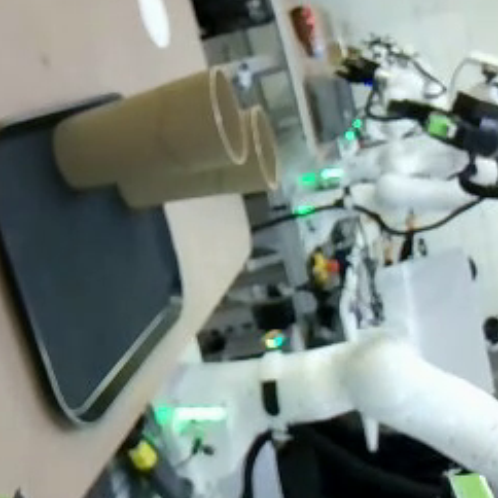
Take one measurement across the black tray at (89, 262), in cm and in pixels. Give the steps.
Physical size ≈ 25.9 cm
Opposite edges: (41, 116), (129, 380)
Size in pixels = √((129 − 41)² + (380 − 116)²) = 278 px
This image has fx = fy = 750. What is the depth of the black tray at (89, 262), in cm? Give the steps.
Depth = focal length × physical size / size in pixels = 750 × 25.9 / 278 = 69.9 cm
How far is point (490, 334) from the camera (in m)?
3.416
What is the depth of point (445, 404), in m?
1.019
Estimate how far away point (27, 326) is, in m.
0.560
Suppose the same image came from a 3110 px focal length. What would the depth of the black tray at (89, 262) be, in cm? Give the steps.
Depth = focal length × physical size / size in pixels = 3110 × 25.9 / 278 = 289.7 cm
